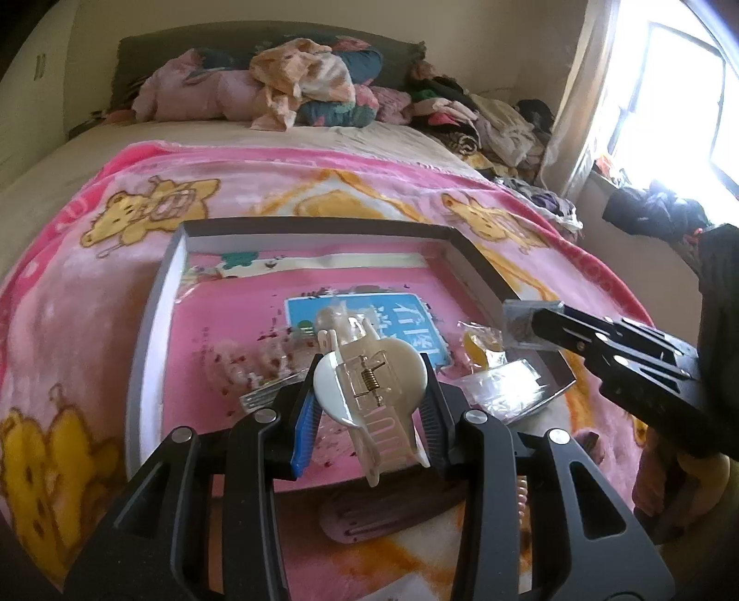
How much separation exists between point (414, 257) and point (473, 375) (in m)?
0.174

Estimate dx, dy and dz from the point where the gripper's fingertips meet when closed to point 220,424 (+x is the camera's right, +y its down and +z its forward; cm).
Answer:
(-8.8, 4.2, 0.9)

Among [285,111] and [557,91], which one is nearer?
[285,111]

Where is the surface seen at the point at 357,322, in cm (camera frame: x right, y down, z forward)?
(-0.8, 1.9, 18.5)

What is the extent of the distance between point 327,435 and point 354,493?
0.035 metres

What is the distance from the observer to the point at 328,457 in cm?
13.1

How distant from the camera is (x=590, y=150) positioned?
118.3 cm

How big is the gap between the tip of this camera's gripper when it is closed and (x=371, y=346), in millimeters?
29

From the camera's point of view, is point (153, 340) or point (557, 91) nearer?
point (153, 340)

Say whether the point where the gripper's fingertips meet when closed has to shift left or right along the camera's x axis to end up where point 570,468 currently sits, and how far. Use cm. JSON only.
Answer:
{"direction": "right", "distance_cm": 5.4}

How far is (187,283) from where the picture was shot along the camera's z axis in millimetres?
210

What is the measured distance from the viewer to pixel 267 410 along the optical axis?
0.258 feet

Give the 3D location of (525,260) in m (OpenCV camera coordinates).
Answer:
(0.246, -0.053, 0.397)

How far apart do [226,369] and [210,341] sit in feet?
0.151

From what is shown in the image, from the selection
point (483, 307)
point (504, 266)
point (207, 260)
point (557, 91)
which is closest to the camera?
point (207, 260)

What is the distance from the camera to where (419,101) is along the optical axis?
1376 mm

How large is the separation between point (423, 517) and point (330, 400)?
10.4 centimetres

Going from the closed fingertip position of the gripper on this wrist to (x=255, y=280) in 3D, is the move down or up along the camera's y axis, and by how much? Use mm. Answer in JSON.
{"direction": "up", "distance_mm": 46}

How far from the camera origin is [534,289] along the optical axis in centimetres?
33.7

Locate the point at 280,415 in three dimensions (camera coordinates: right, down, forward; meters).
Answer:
(-0.027, 0.037, 0.078)

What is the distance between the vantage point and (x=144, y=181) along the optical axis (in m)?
0.334

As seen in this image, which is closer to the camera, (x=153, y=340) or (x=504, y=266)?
(x=153, y=340)

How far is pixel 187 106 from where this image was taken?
2.550ft

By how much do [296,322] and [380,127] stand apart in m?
1.220

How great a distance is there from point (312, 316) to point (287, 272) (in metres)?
0.058

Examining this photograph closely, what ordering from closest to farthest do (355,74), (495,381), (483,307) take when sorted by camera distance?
(495,381)
(483,307)
(355,74)

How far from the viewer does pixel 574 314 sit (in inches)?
6.15
